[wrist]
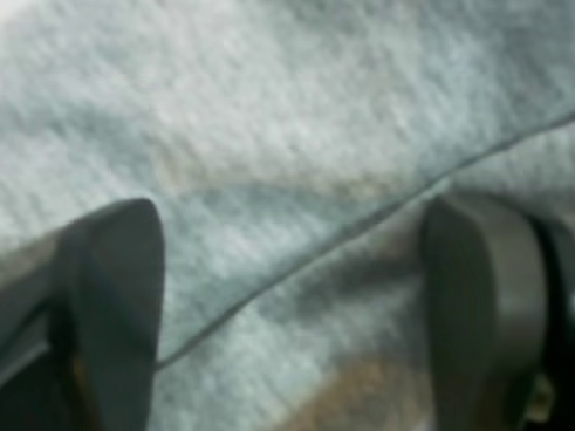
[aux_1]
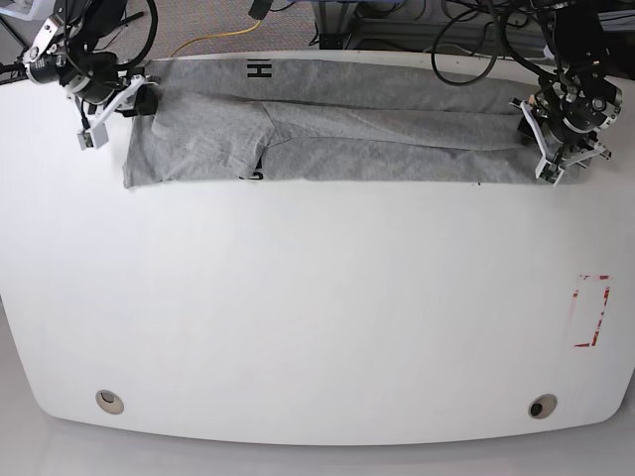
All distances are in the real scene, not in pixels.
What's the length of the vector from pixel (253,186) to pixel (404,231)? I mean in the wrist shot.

2.7 cm.

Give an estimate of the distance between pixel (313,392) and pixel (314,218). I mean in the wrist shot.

3.2 cm.

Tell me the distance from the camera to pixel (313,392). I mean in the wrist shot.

11.4 cm.

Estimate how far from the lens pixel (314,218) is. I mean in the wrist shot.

11.2 cm.

